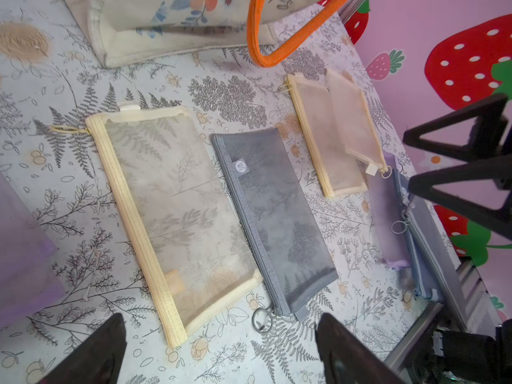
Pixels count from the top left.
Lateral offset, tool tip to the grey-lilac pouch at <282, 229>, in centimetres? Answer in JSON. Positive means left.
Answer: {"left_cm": -7.9}
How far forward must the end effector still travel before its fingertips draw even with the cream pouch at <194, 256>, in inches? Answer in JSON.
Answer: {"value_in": 4.7}
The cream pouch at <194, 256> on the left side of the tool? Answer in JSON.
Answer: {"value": true}
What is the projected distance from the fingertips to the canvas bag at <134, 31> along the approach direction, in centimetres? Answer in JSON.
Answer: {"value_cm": 26.2}
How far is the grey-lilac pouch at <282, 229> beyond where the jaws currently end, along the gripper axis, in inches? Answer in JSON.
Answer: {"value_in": 7.3}
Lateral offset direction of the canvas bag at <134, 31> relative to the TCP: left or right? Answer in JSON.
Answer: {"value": "left"}
